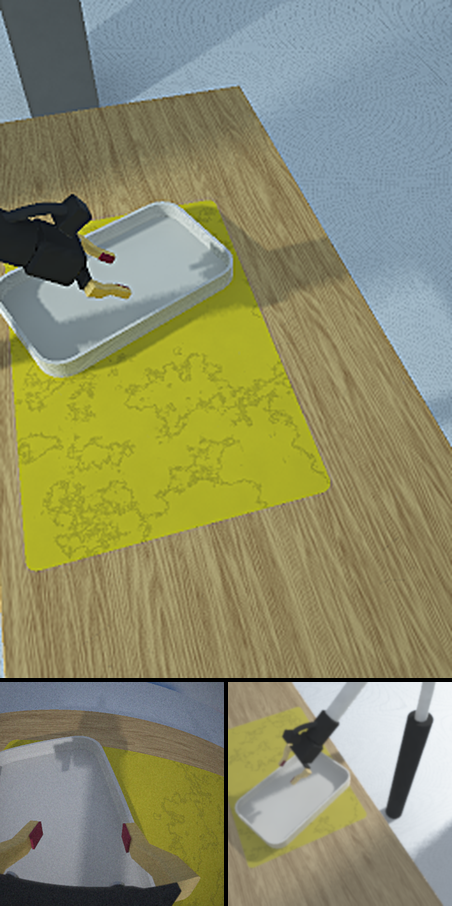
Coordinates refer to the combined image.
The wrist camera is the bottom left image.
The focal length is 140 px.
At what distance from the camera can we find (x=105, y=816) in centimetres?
17.7

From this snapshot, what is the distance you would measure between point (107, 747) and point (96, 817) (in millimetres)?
138

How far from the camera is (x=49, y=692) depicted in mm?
1874

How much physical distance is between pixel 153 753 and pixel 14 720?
13.75 inches

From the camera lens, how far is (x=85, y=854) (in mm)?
148

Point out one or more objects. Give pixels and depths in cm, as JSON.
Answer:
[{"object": "tray", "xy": [65, 810], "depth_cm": 17.2}]

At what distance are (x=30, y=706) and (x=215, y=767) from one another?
7.304 ft

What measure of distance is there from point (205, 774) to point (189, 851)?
7.11 inches

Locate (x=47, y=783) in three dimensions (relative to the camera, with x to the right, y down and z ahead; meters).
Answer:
(-0.091, -0.016, 0.188)

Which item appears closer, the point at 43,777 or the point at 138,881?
the point at 138,881

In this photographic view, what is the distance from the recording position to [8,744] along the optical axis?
0.736 feet

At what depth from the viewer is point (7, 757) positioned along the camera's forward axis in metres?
0.19

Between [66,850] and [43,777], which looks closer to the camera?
[66,850]

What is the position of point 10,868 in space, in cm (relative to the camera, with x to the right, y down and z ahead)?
(-11.3, 8.7, 11.9)

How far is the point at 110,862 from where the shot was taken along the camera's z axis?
0.485 feet

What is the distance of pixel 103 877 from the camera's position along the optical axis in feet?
0.45

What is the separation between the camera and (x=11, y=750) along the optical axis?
181 mm
